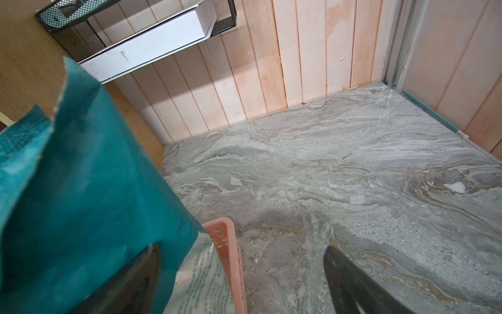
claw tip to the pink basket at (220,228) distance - 0.185 metres
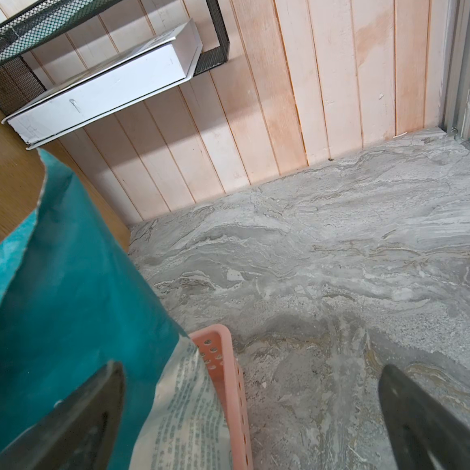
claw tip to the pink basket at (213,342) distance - 0.220 metres
